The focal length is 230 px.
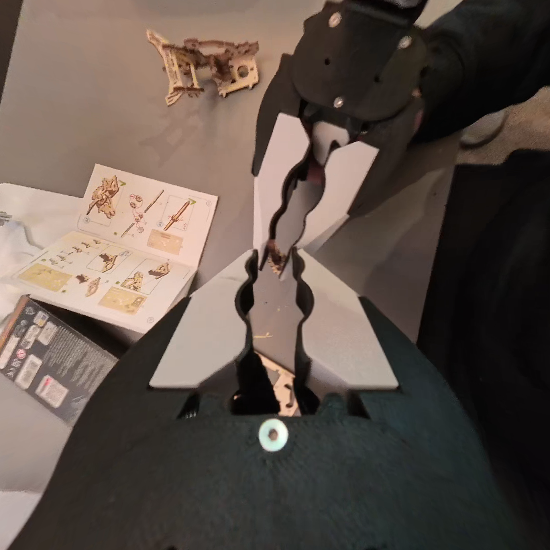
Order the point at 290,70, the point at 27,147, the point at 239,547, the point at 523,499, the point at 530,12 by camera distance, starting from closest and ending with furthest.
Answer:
the point at 239,547 < the point at 290,70 < the point at 530,12 < the point at 523,499 < the point at 27,147

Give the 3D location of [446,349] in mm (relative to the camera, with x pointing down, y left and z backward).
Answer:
(79, -182, -245)

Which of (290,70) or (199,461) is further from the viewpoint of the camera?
(290,70)

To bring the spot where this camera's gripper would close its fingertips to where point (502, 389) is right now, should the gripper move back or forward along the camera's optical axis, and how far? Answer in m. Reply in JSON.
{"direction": "forward", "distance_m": 0.048}

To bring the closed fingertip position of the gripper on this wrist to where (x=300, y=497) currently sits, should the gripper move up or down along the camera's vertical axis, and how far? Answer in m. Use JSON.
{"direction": "down", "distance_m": 0.055}

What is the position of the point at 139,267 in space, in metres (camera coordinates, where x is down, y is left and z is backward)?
(-0.009, 0.153, -0.260)

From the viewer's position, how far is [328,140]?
0.16 metres

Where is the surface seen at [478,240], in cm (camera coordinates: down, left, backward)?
(-3.6, -21.5, -24.3)

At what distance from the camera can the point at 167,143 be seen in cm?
28.2

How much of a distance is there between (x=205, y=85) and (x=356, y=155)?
0.25 meters

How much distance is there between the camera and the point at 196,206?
0.905 feet

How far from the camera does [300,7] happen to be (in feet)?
0.88

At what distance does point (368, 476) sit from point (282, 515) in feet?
0.06

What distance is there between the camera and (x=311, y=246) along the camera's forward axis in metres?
0.16

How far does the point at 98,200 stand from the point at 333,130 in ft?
0.94

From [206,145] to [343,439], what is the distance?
0.31 m

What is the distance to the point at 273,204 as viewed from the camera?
15.4 cm

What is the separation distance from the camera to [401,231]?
0.833ft

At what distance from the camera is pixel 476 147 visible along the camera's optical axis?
2.879 ft

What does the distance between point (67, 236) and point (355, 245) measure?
1.111ft

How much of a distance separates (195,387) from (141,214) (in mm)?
279

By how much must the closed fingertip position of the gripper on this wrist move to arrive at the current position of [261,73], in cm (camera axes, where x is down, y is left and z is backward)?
(-22.2, 1.5, -12.0)

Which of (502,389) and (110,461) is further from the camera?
(502,389)

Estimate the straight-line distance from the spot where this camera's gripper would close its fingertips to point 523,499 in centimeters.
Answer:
34.7

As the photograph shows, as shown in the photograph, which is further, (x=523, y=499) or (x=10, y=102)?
(x=10, y=102)

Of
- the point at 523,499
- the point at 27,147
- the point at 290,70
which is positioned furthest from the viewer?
the point at 27,147

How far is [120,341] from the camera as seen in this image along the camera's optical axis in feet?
0.92
